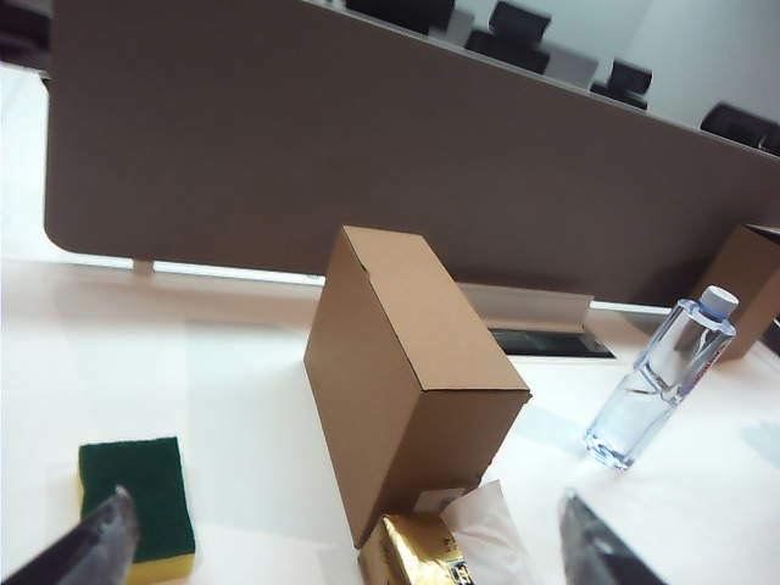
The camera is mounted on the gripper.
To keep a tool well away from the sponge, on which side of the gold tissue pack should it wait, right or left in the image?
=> right
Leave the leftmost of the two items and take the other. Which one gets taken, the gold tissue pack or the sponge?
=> the gold tissue pack
